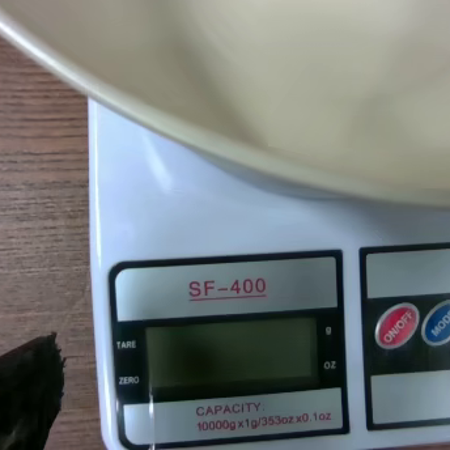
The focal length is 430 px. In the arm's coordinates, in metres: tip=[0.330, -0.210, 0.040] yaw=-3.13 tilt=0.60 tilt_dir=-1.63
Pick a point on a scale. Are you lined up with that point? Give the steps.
Scale: at (287, 305)
Spot straight below the gripper: (261, 344)
Offset right in the image ≈ 0.007 m
Offset up in the image ≈ 0.011 m
Image right, in the arm's axes = (cos(yaw), sin(yaw)) = (cos(-3.13), sin(-3.13)) = (-1.000, -0.012)
Image up, in the arm's axes = (-sin(yaw), cos(yaw)) = (0.012, -1.000)
Move = offset right * image right + offset up * image up = 0.007 * (-1.000, -0.012) + 0.011 * (0.012, -1.000) = (-0.007, -0.011) m
New position = tip + move = (0.330, -0.210) + (-0.007, -0.011) = (0.323, -0.221) m
Length of the move = sqrt((-0.007)^2 + (-0.011)^2) = 0.013 m
Lined up (within 0.02 m)? 0.013 < 0.02, so yes
